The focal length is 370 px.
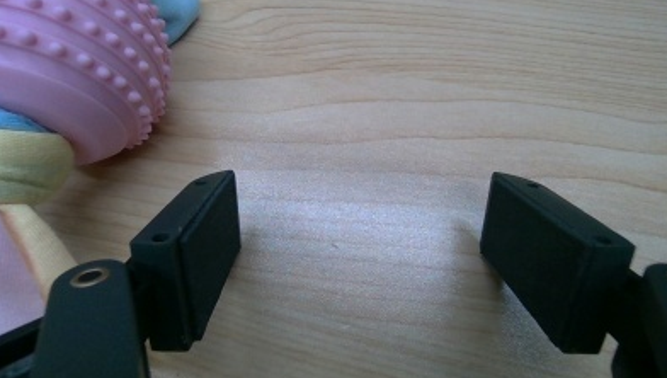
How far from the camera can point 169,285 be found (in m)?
0.060

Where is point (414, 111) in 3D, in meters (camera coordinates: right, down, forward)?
(0.027, -0.026, 0.125)

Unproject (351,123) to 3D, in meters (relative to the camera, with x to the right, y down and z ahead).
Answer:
(0.006, -0.022, 0.122)

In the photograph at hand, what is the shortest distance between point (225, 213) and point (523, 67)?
0.119 meters

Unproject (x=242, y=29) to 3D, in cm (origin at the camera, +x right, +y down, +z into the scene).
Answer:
(-3.6, -6.3, 14.4)

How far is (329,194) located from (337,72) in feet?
0.163

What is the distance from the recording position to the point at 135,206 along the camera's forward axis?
108 millimetres

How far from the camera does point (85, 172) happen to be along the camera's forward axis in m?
0.113

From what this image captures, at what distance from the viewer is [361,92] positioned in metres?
0.129

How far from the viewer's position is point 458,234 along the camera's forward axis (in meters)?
0.104

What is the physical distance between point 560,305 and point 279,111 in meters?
0.095

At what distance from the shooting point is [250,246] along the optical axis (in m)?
0.102

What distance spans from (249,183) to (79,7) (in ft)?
0.191

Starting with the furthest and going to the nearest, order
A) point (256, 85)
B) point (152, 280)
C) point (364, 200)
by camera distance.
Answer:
point (256, 85) → point (364, 200) → point (152, 280)

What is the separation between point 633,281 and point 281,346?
0.240 ft

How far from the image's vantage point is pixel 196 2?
0.141 metres

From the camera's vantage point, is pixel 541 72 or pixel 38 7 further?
pixel 541 72

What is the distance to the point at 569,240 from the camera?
65 millimetres

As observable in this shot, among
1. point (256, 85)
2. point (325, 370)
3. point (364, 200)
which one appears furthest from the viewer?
point (256, 85)

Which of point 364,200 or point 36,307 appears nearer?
point 36,307

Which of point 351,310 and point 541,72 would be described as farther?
point 541,72

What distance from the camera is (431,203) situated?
0.109 meters

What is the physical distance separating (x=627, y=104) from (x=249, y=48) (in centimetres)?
13.6
